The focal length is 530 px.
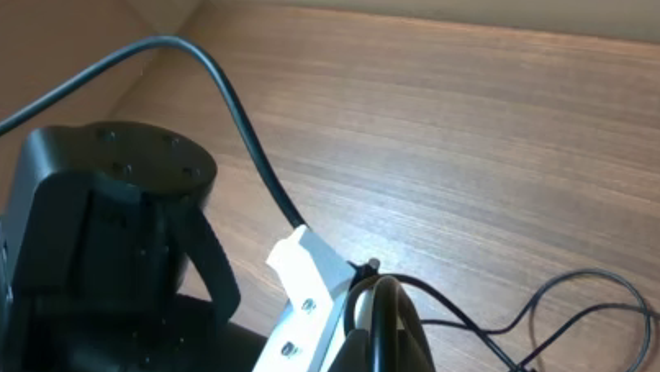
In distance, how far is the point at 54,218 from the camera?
7.79 inches

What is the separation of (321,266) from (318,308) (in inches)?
0.65

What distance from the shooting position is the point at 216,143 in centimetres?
74.1

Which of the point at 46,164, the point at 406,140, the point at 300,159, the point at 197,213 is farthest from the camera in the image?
the point at 300,159

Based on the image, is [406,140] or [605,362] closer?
[605,362]

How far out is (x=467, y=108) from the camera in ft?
1.828

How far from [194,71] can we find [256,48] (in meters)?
0.120

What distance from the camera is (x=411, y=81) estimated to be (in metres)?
0.618

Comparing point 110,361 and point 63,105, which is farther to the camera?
point 63,105

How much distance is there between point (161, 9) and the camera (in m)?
0.922

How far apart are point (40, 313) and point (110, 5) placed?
0.762 metres

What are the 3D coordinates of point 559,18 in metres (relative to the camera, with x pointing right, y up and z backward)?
(0.247, 0.180, -0.542)

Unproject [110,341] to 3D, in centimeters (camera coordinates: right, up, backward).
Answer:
(-8.9, -6.3, -23.0)

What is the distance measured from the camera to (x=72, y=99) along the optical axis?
87.0cm

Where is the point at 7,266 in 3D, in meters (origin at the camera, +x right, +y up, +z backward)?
(-0.119, -0.030, -0.211)

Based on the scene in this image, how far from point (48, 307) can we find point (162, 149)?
7.4 centimetres

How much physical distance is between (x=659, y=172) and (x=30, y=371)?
452 millimetres

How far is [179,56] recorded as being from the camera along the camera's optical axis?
0.911 meters

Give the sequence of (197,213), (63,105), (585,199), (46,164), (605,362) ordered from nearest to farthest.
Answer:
(46,164) < (197,213) < (605,362) < (585,199) < (63,105)

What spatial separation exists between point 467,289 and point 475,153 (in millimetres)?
142

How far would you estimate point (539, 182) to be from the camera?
0.474 m

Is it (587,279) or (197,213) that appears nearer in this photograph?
(197,213)

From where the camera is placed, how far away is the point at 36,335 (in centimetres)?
23.0
